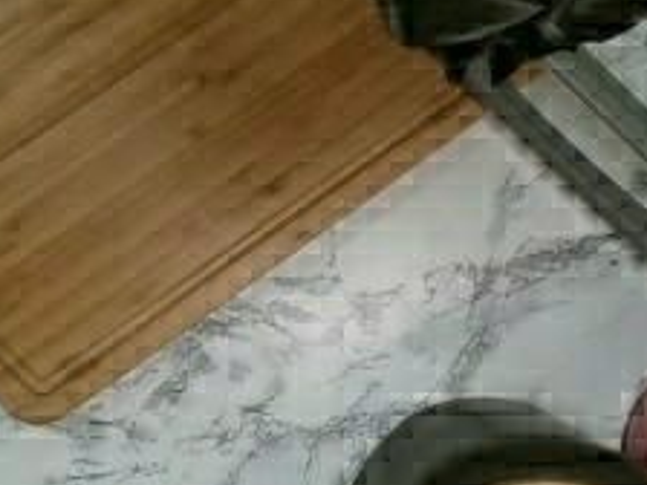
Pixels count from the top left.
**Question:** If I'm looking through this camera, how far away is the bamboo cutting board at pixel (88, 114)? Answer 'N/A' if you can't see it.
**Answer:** About 504 millimetres.

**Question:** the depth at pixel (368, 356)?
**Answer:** Depth: 515 millimetres.

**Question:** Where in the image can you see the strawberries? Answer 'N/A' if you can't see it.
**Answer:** N/A

